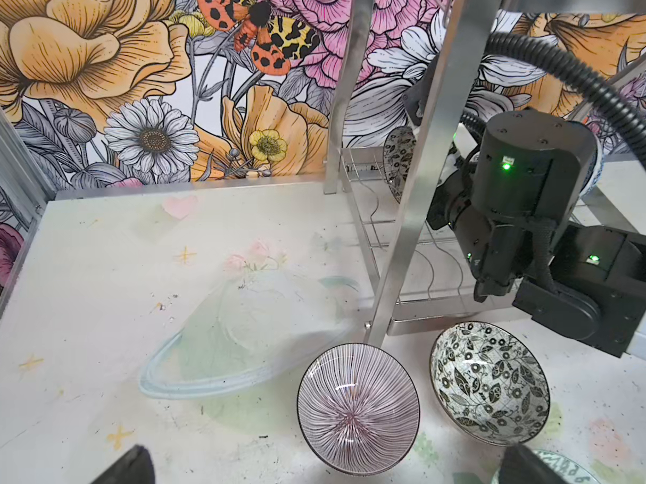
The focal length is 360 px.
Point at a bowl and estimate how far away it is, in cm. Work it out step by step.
Location: (489, 381)
Opposite edges: (451, 418), (527, 348)
Apparent size = sqrt((527 - 451)**2 + (418 - 348)**2) = 103 px
Physical size ~ 10.5 cm
Depth = focal length * physical size / apparent size = 360 * 10.5 / 103 = 36.7 cm
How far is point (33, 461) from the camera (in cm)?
33.7
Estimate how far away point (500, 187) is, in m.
0.241
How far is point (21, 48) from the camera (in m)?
0.427
